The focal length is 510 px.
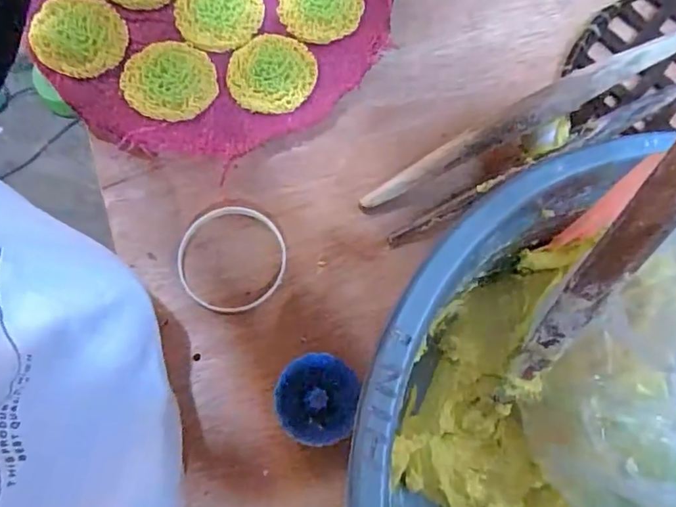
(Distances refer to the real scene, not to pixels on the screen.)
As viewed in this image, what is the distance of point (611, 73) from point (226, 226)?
13.41 inches

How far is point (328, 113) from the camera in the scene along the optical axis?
1.537ft

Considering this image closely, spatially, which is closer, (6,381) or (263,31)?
(6,381)

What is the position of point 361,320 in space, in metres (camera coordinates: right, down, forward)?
(0.020, 0.058, 0.442)

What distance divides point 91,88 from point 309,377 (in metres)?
0.317

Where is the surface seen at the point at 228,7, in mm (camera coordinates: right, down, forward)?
(-102, -229, 474)

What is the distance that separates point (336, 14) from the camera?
482 millimetres

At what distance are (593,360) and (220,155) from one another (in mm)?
332

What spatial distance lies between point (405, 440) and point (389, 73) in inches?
12.88

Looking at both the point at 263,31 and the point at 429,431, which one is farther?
the point at 263,31

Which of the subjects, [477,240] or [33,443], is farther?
[477,240]

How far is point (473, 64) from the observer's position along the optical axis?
0.501 m

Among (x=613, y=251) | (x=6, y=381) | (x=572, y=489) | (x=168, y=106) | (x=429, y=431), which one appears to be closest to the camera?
(x=6, y=381)

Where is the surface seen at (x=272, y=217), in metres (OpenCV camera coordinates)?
(-0.057, -0.032, 0.450)

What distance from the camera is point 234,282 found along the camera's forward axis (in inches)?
17.04

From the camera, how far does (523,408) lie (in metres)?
0.365

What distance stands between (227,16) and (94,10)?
0.396ft

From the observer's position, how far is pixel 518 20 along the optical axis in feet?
1.688

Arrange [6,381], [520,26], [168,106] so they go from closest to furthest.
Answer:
[6,381], [168,106], [520,26]

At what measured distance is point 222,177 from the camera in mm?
450

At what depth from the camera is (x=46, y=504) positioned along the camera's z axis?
0.227m

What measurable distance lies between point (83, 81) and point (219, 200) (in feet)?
0.521

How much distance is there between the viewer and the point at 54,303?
272 mm
